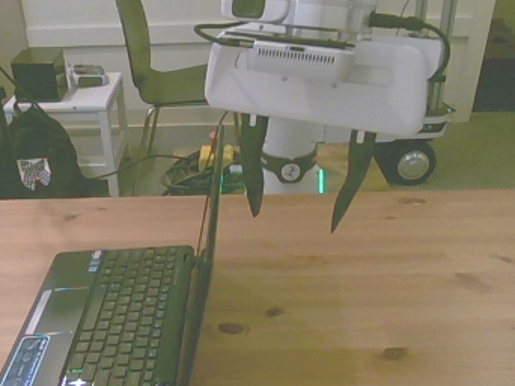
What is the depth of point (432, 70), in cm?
48.6
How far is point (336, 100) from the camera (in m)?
0.51
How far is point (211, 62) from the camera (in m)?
0.54
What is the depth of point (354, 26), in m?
0.48
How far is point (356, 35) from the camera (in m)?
0.49
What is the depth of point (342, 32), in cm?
48.8
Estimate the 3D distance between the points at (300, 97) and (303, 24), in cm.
6.4
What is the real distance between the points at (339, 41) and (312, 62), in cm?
2.9
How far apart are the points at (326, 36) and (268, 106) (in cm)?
7.8
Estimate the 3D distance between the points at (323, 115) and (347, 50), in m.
0.06
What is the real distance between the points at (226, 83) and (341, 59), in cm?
10.6
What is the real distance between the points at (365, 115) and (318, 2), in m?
0.10
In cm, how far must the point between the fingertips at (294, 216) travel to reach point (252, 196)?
4.5
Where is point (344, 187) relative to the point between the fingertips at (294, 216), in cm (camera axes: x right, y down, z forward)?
3.9, -2.4, -3.9
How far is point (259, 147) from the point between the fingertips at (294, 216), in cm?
7.5
